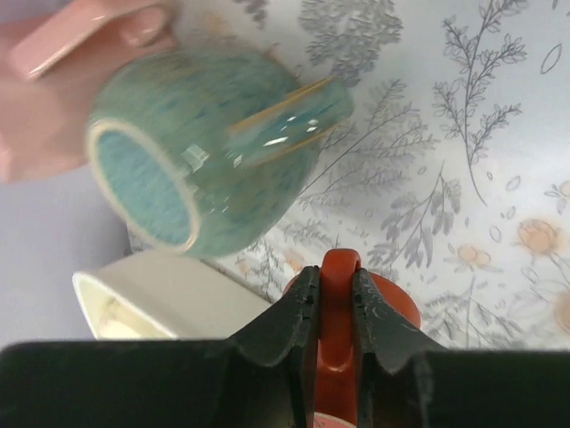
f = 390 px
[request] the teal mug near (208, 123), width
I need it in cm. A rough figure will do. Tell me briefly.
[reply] The width of the teal mug near (208, 123) is 10 cm.
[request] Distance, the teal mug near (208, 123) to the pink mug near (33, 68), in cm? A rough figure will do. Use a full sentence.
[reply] A straight line from the teal mug near (208, 123) to the pink mug near (33, 68) would be 9 cm long.
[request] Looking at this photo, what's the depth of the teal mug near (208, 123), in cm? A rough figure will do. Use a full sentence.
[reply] The distance between the lens and the teal mug near (208, 123) is 16 cm.
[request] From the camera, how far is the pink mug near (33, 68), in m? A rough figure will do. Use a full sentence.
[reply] Along the camera's viewing axis, the pink mug near (33, 68) is 0.18 m out.
